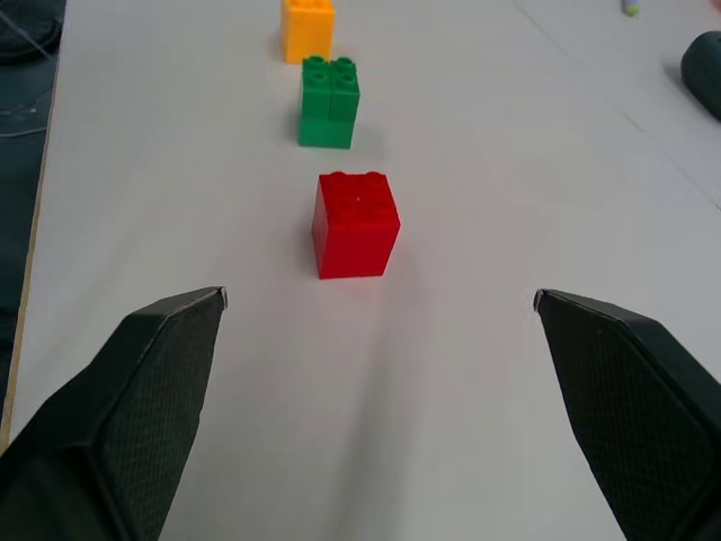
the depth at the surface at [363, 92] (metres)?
0.308 m.
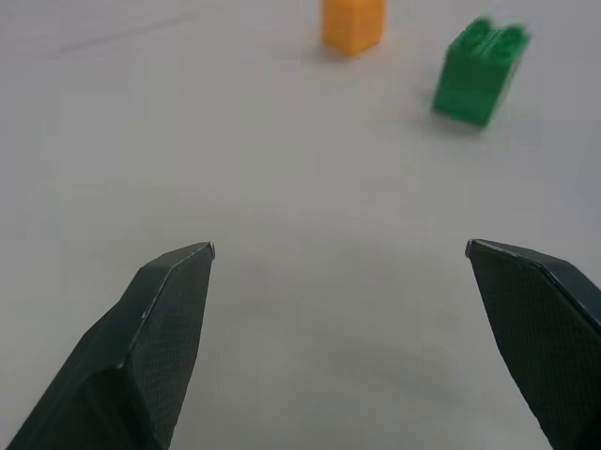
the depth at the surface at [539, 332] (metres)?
0.071 m.
